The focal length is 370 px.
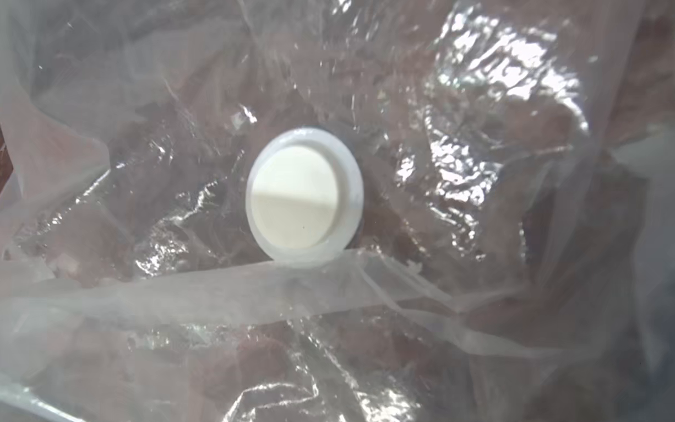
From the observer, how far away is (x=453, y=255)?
0.147m

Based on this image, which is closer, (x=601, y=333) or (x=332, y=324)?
(x=601, y=333)

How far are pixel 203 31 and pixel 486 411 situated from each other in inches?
9.31

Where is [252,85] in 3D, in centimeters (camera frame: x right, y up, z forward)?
(-4.7, 6.2, 20.6)

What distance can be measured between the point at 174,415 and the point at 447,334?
155 mm

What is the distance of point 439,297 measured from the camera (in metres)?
0.146

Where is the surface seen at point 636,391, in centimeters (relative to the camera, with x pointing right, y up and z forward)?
(8.6, -5.0, 11.8)

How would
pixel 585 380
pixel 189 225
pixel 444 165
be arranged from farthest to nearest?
pixel 189 225 → pixel 444 165 → pixel 585 380

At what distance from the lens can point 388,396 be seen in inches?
5.73

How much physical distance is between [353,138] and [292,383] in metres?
0.108

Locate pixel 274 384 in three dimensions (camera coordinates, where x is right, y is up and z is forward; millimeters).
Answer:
(-30, -77, 167)

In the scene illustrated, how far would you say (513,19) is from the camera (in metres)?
0.155

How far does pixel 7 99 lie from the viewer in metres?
0.355

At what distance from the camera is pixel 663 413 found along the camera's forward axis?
11.4cm

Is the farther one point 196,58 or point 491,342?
point 196,58

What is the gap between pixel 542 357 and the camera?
12.9 cm

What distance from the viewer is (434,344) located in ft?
0.470

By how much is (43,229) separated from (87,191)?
0.070 m

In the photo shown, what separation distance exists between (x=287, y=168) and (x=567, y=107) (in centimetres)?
9.6

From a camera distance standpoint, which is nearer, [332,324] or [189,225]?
[332,324]

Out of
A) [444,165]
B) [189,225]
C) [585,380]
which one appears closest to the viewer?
[585,380]

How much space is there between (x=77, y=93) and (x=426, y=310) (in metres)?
0.313

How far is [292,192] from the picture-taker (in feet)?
0.474
